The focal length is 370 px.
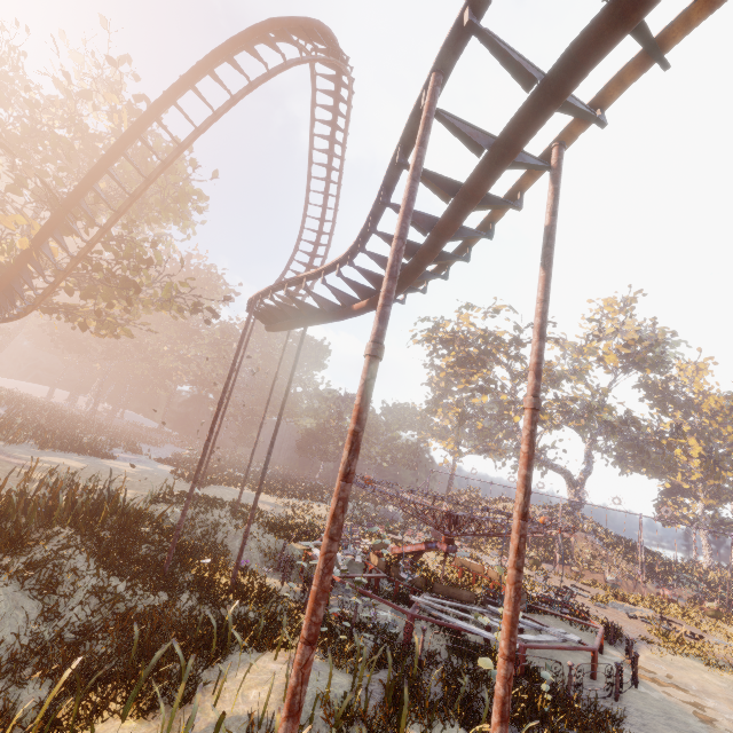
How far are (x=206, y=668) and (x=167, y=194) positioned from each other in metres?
21.5

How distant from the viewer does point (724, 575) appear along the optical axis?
157 ft

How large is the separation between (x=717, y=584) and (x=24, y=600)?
57.5m

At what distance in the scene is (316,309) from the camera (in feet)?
39.4

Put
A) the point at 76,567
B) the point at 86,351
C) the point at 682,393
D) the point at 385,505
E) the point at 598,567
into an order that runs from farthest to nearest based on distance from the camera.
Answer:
the point at 682,393 > the point at 86,351 > the point at 385,505 > the point at 598,567 > the point at 76,567

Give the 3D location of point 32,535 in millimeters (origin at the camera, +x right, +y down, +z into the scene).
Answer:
(-8291, 4195, 9102)

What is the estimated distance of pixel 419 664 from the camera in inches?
375

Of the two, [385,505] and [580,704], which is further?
[385,505]

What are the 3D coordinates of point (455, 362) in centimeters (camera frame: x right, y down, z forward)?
(1028, -46, 4244)

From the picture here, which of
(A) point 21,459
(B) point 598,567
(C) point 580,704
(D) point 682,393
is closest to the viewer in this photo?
(C) point 580,704

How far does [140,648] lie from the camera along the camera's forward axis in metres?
8.20

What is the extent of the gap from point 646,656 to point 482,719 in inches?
459

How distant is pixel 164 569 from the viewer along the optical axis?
36.1 ft

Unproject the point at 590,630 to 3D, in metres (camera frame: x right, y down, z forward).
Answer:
(9.69, 11.43, 15.87)

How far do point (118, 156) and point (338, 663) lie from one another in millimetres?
18072

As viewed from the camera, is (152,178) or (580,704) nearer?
(580,704)

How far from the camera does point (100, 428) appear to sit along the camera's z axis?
47.1m

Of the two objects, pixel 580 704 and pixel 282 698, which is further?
pixel 580 704

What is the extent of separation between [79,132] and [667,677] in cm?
3215

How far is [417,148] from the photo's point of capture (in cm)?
448

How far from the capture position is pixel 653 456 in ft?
169

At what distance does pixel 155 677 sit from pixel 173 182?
2116 centimetres

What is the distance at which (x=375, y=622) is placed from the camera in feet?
39.0
